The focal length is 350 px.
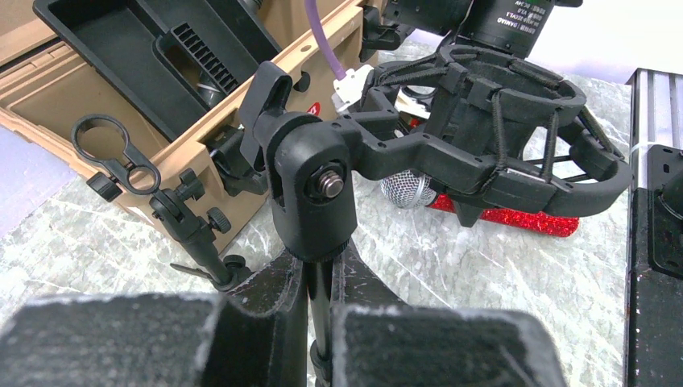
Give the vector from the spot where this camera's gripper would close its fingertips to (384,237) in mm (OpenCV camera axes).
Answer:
(59, 32, 268)

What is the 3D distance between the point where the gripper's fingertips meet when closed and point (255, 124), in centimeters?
7.1

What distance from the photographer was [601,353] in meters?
0.327

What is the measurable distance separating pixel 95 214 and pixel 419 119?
44.1cm

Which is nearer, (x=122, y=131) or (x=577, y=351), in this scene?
(x=122, y=131)

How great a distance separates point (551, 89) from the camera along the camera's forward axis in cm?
13.2

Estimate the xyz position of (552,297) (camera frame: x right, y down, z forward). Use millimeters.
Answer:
(223, 107, 362)

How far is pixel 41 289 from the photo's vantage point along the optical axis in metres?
0.401

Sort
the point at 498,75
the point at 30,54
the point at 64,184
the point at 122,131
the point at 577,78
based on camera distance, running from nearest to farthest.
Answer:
1. the point at 498,75
2. the point at 122,131
3. the point at 30,54
4. the point at 64,184
5. the point at 577,78

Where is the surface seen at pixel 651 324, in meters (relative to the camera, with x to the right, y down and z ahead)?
(0.306, 0.127, 0.339)

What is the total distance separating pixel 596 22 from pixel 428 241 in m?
0.474

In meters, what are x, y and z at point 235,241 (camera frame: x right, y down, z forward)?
(-0.128, 0.056, 0.425)

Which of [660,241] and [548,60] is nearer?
[660,241]

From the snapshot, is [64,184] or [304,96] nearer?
[304,96]

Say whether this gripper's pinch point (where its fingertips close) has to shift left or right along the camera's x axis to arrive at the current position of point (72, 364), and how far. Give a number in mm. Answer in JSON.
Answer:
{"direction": "left", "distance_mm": 17}

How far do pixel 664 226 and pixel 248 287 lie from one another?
0.498 m

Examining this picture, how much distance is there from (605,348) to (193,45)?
53.8 centimetres

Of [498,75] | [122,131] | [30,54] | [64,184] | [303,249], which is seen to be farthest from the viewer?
[64,184]

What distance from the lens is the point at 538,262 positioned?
0.386m

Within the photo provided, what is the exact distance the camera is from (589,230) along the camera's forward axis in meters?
0.405

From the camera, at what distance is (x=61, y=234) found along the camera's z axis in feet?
1.466

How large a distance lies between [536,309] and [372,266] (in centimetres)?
17.5

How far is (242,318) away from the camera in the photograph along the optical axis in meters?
0.037

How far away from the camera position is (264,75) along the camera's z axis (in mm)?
92

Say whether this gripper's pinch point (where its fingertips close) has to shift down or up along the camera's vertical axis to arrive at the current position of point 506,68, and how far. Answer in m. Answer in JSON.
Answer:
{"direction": "up", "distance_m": 0.069}

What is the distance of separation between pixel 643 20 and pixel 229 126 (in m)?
0.636

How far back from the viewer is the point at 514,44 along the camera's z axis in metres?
0.247
